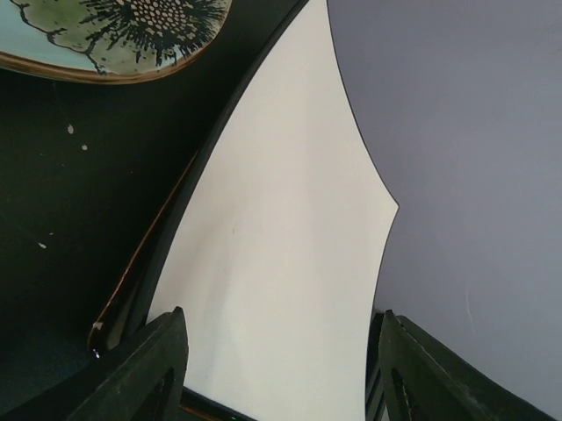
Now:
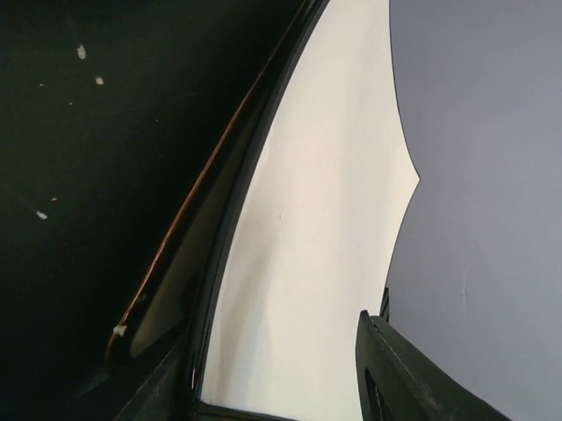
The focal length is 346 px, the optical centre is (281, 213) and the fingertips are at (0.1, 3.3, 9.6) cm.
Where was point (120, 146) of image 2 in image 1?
[102, 192]
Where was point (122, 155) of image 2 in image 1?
[103, 199]
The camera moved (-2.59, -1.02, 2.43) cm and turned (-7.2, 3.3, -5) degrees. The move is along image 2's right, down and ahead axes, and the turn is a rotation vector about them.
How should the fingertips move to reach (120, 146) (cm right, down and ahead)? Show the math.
In image 1: (102, 192)
Lens distortion: small
With the camera's turn undone = (102, 192) rotated by (7.2, -3.3, 5) degrees = (77, 129)
Disparity in x = 77 − 120 = -43 px
Pixels from centre = 77 − 281 = -204 px
Depth = (focal length × move right − pixels from centre × move ahead) / disparity = (346 × (-2.59) − (-204) × 2.43) / (-43) = (-896.14 − (-495.72)) / (-43) = -400.42 / (-43) = 9.3 cm
Right of the camera = (x − centre x) × depth / focal length = (120 − 281) × 9.3 / 346 = -4.3 cm
Down from the camera = (y − centre y) × depth / focal length = (146 − 213) × 9.3 / 346 = -1.8 cm
Offset = (right, down, depth) − fingertips = (-4.3, -1.8, 9.3) − (0.1, 3.3, 9.6) = (-4.4, -5.1, -0.3) cm
Between the fingers? no
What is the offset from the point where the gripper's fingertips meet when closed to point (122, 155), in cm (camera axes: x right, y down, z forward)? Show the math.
In image 1: (103, 199)
Lens distortion: small
With the camera's turn undone = (103, 199) rotated by (7.2, -3.3, 5) degrees = (78, 137)
Disparity in x = 78 − 122 = -44 px
Pixels from centre = 78 − 281 = -203 px
Depth = (focal length × move right − pixels from centre × move ahead) / disparity = (346 × (-2.59) − (-203) × 2.43) / (-44) = (-896.14 − (-493.29)) / (-44) = -402.85 / (-44) = 9.2 cm
Right of the camera = (x − centre x) × depth / focal length = (122 − 281) × 9.2 / 346 = -4.2 cm
Down from the camera = (y − centre y) × depth / focal length = (155 − 213) × 9.2 / 346 = -1.5 cm
Offset = (right, down, depth) − fingertips = (-4.2, -1.5, 9.2) − (0.1, 3.3, 9.6) = (-4.3, -4.8, -0.4) cm
Between the fingers? no
